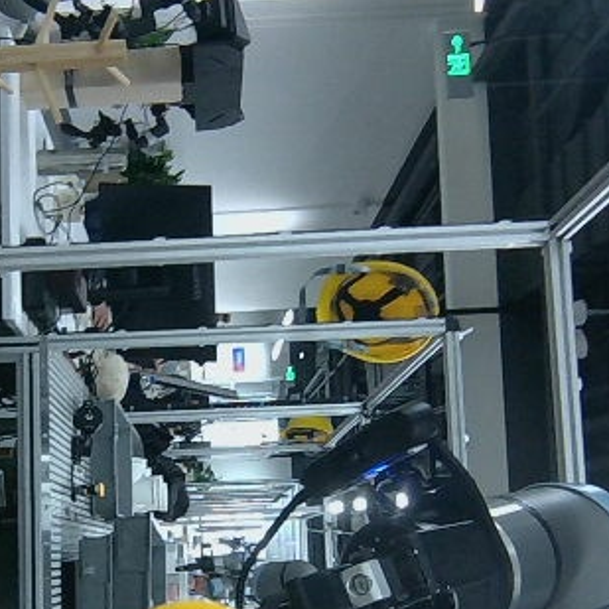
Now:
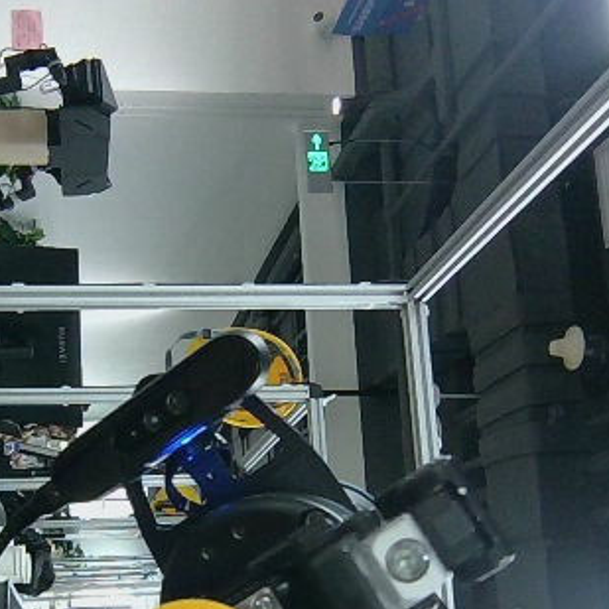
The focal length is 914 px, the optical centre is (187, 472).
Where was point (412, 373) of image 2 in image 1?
[552, 310]
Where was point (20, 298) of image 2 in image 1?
[160, 252]
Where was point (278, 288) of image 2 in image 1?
[416, 231]
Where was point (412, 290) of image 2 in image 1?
[555, 227]
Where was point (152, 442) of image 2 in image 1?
moved
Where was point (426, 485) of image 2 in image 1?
moved
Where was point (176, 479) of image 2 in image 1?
moved
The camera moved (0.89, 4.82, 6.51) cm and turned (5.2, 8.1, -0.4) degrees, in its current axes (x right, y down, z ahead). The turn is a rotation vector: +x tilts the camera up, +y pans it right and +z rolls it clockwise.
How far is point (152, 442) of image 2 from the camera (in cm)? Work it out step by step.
Match in image 1: it moved, so can't triangulate
Depth ≈ 31.2 cm
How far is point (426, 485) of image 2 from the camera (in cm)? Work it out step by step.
Match in image 1: it moved, so can't triangulate
Depth ≈ 23.9 cm
